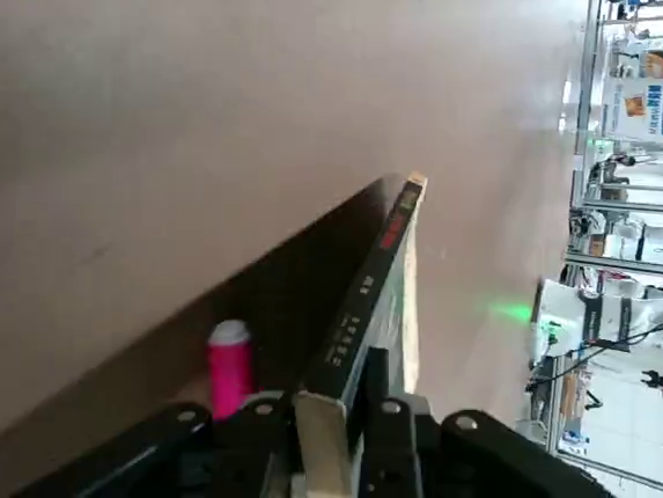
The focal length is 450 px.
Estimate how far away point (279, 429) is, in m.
0.104
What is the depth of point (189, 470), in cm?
9.6
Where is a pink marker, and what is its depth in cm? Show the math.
Position in the image: (229, 346)
Opposite edges: (210, 370), (252, 367)
Span in pixels = √((252 − 210)² + (370 − 367)²) = 42 px
Physical span ≈ 1.6 cm
Distance from the camera = focal length × physical span / span in pixels = 450 × 1.6 / 42 = 17.1 cm
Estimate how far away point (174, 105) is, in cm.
15.3
